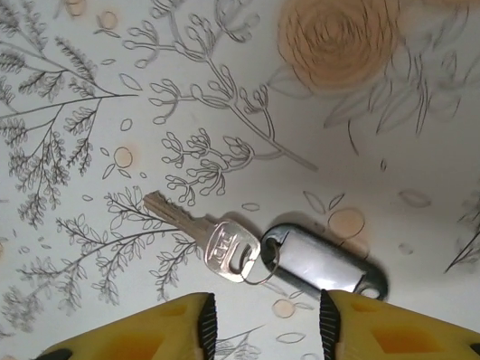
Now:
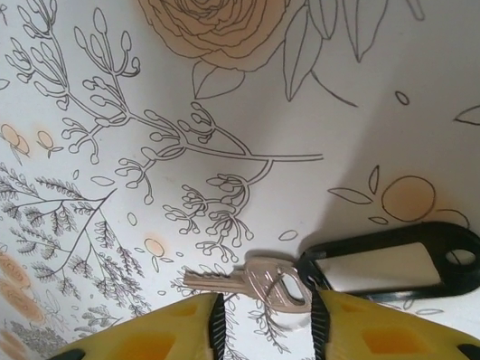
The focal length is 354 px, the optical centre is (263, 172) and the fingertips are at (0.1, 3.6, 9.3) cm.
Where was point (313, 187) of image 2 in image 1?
[296, 185]
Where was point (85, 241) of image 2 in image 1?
[49, 114]
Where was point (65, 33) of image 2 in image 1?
out of view
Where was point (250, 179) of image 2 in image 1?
[258, 155]
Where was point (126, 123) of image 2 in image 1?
[198, 61]
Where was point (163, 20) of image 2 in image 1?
[289, 30]
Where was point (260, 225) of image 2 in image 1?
[236, 189]
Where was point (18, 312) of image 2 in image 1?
out of view
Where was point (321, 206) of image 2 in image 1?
[291, 199]
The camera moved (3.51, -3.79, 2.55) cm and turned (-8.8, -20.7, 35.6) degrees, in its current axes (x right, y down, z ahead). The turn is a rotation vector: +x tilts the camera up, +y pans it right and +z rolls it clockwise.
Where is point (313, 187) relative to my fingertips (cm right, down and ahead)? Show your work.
Same point in image 1: (296, 185)
Lens distortion: small
Without the rotation = (296, 185) rotated by (8.8, 20.7, -35.6) degrees = (412, 66)
Parallax in y = 66 - 187 = -121 px
Pixels from centre = 66 - 172 = -106 px
Depth = (focal length * move down - pixels from centre * move ahead) / parallax = (354 * (-3.79) - (-106) * 2.55) / (-121) = (-1341.66 - (-270.3)) / (-121) = -1071.36 / (-121) = 8.9 cm
Right of the camera = (x - centre x) * depth / focal length = (313 - 263) * 8.9 / 354 = 1.3 cm
Down from the camera = (y - centre y) * depth / focal length = (187 - 172) * 8.9 / 354 = 0.4 cm
From the fingertips = (right, down, depth) - fingertips = (1.3, 0.4, 8.9) - (0.1, 3.6, 9.3) = (1.2, -3.2, -0.4) cm
Between the fingers? no
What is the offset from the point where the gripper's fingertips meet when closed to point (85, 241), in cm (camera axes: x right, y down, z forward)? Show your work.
Same point in image 1: (49, 114)
Lens distortion: small
Without the rotation = (49, 114) rotated by (8.8, 20.7, -35.6) degrees = (180, 156)
Parallax in x = 180 - 85 = 95 px
Pixels from centre = 180 - 263 = -83 px
Depth = (focal length * move right - pixels from centre * move ahead) / parallax = (354 * 3.51 - (-83) * 2.55) / 95 = (1242.54 - (-211.65)) / 95 = 1454.19 / 95 = 15.3 cm
Right of the camera = (x - centre x) * depth / focal length = (85 - 263) * 15.3 / 354 = -7.7 cm
Down from the camera = (y - centre y) * depth / focal length = (241 - 172) * 15.3 / 354 = 3.0 cm
From the fingertips = (right, down, depth) - fingertips = (-7.7, 3.0, 15.3) - (0.1, 3.6, 9.3) = (-7.8, -0.6, 6.0) cm
Between the fingers? no
